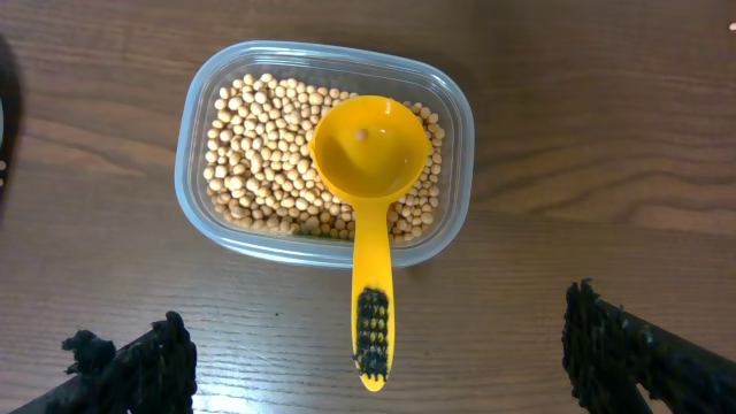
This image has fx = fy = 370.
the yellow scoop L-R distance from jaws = Right: 0.1 in
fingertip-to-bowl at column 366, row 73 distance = 6.8 in
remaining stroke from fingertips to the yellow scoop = 6.1 in
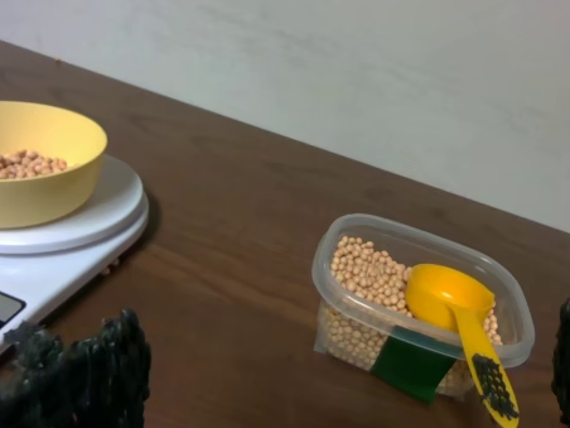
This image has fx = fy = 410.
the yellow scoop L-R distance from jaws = Right: 3.0 in
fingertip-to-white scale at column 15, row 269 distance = 10.7 in
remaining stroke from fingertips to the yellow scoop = 6.5 in
